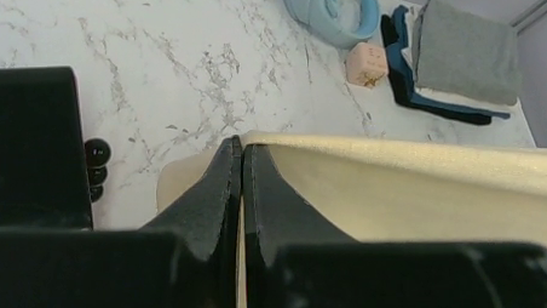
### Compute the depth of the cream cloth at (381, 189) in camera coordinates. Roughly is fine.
17 centimetres.

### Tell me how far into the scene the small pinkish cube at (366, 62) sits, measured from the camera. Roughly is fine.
83 centimetres.

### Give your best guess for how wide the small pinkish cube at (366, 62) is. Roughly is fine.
7 centimetres.

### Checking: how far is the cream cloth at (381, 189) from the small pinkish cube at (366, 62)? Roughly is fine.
68 centimetres.

